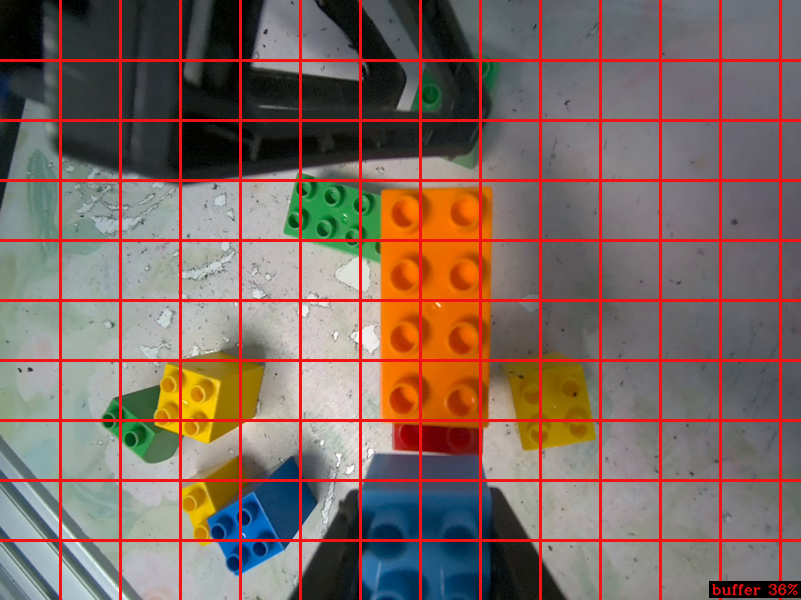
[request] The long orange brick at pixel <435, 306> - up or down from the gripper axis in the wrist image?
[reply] up
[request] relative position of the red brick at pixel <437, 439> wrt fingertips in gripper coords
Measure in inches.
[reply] right: 0.2 inches, then up: 0.3 inches, then forward: 0.6 inches
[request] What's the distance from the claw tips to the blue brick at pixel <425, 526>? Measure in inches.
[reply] 0.7 inches
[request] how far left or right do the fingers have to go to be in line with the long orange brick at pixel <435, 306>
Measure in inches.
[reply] right: 0.2 inches
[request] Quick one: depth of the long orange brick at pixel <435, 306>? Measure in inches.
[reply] 3.7 inches
